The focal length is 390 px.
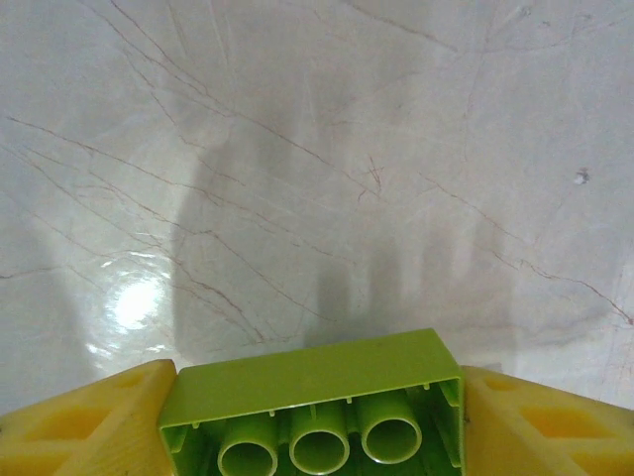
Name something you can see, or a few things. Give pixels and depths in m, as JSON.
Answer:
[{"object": "lime green brick", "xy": [313, 399], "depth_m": 0.078}]

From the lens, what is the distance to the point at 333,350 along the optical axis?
0.091 meters

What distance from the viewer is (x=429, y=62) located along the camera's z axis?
105 mm

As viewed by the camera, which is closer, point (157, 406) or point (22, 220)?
point (157, 406)

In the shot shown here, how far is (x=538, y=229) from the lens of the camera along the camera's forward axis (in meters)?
0.118

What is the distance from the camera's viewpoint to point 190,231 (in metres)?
0.109

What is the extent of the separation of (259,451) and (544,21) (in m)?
0.132

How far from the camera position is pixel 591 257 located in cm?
12.2

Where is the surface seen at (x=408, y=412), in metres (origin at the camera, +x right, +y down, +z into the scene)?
(0.021, 0.037, 0.082)

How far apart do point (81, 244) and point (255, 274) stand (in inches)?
1.92

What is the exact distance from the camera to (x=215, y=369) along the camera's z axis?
0.091 metres

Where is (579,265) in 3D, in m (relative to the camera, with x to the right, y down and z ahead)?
(0.085, 0.008, 0.122)

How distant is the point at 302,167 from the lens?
0.108m

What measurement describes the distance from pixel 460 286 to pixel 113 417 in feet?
0.322

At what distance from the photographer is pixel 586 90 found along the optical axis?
0.110 metres

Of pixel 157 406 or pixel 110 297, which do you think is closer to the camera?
pixel 157 406

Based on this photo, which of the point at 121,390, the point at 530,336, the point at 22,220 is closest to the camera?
the point at 121,390

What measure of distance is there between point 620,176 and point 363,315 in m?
0.089
